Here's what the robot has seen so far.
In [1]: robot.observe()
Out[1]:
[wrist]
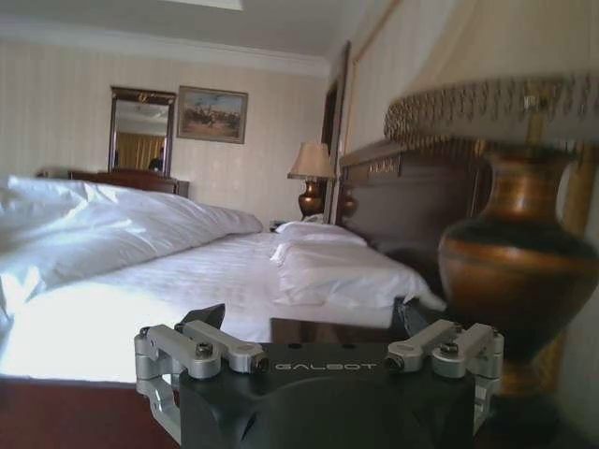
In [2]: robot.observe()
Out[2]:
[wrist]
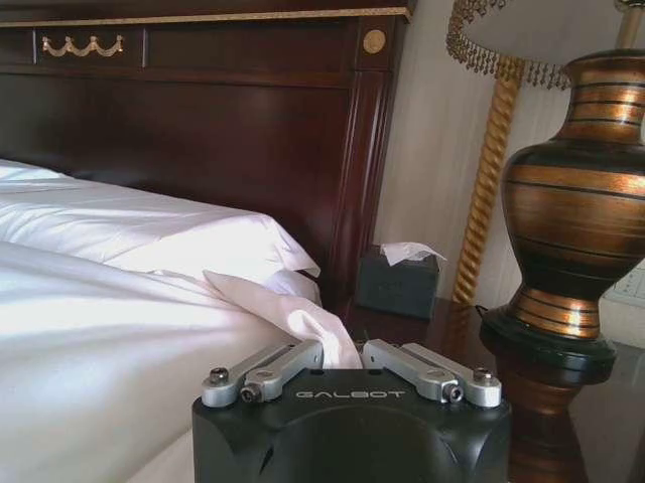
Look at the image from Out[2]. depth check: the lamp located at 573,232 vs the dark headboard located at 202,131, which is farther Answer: dark headboard
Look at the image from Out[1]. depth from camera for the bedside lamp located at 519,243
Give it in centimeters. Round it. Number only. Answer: 48
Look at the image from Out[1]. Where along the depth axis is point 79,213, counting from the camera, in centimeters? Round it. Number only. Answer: 119
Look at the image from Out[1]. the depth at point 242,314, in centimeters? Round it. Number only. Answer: 94
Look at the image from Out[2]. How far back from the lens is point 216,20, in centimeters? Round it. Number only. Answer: 90
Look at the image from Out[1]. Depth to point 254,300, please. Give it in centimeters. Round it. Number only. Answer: 101
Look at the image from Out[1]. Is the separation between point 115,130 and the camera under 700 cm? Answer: yep
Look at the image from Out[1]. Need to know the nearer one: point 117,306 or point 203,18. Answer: point 117,306
